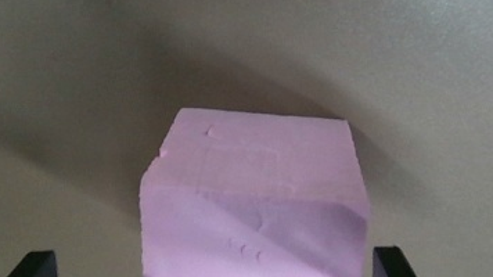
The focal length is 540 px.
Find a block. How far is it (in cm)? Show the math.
Position in the image: (254, 200)
Edges: (142, 228), (364, 249)
Size in the image = sqrt((364 - 142)**2 + (249 - 228)**2) = 223 px
Actual size ~ 6.1 cm
Depth = focal length * actual size / size in the image = 540 * 6.1 / 223 = 14.8 cm
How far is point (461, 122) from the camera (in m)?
0.195
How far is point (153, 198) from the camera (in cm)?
14.6
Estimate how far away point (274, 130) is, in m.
0.185
